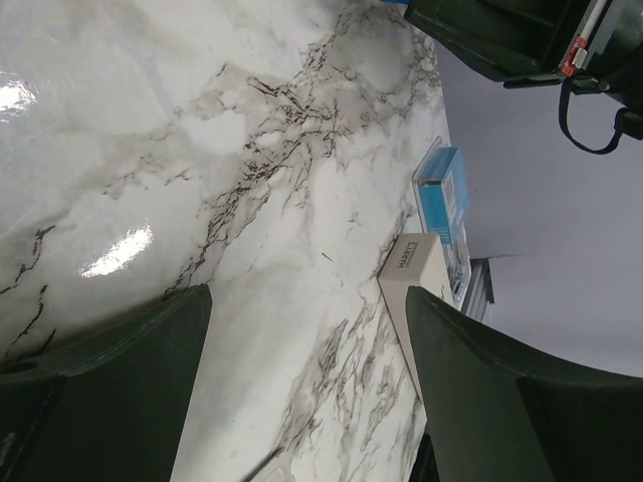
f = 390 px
(1) What is the depth value of the surface at [338, 184]?
A: 0.24 m
B: 0.46 m
Solution: A
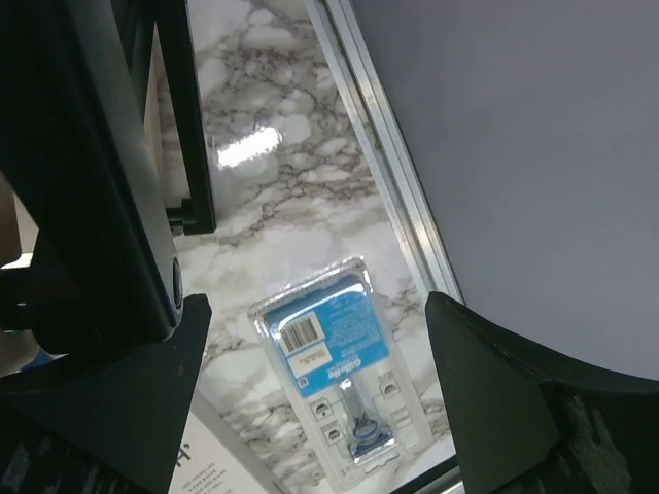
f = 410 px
(2) What is the depth value of the surface at [604, 50]?
A: 0.11 m
B: 0.17 m
Solution: B
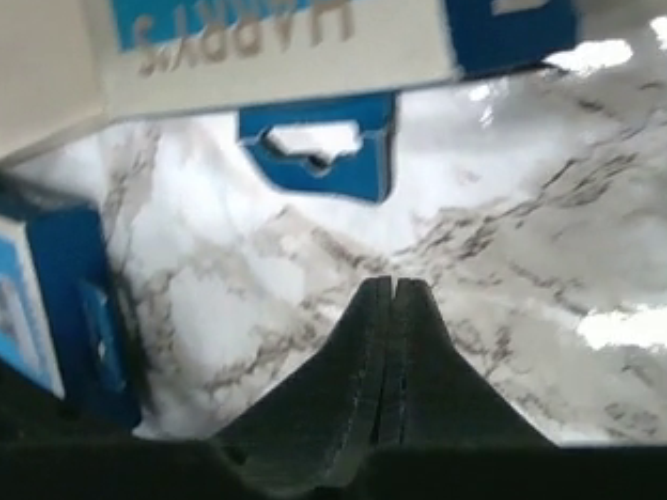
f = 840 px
(3) What is the depth value of the surface at [509, 353]?
A: 0.22 m
B: 0.39 m
Solution: A
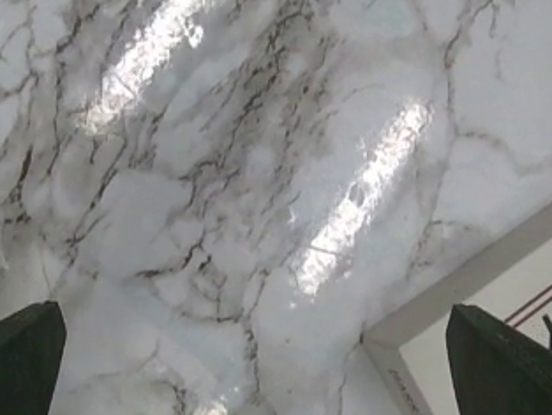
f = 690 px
(4) What is the depth value of the surface at [231, 382]?
A: 0.27 m
B: 0.12 m
Solution: A
